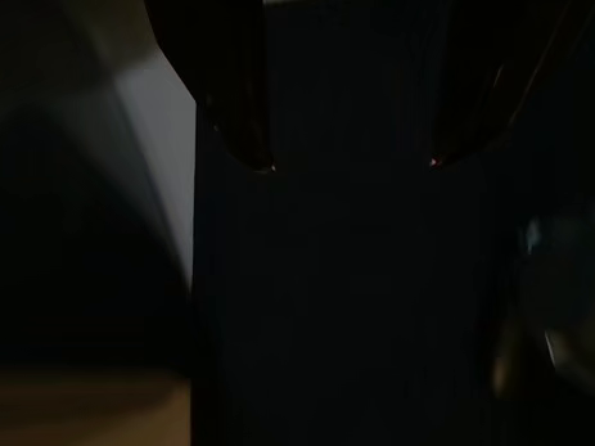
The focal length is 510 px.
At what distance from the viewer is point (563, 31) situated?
0.066 metres

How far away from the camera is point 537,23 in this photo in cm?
6.7

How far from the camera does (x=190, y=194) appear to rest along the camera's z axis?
80.5 cm

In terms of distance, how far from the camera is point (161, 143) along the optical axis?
2.745 ft

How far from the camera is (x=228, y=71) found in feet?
0.252

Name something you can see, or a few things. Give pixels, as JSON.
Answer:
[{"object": "black mat", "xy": [334, 329]}]

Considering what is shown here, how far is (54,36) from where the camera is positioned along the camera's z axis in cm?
89.3

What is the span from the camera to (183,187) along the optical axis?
0.812 meters
